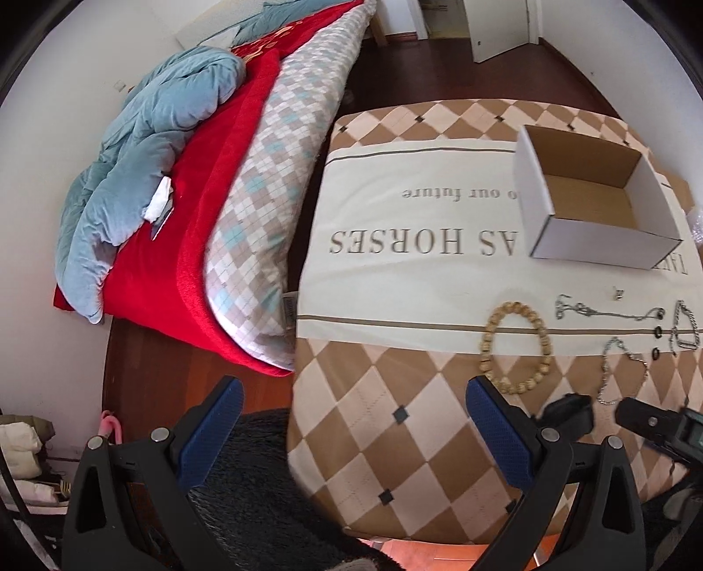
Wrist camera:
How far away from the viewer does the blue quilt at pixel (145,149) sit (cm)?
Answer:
39.4 cm
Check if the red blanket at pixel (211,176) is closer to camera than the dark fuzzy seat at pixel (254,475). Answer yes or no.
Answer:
No
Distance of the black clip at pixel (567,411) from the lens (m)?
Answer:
0.155 m
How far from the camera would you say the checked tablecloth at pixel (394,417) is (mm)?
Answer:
220 mm
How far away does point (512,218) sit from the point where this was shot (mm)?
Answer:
238 mm
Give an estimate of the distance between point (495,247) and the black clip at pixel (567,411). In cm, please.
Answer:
16.9 cm
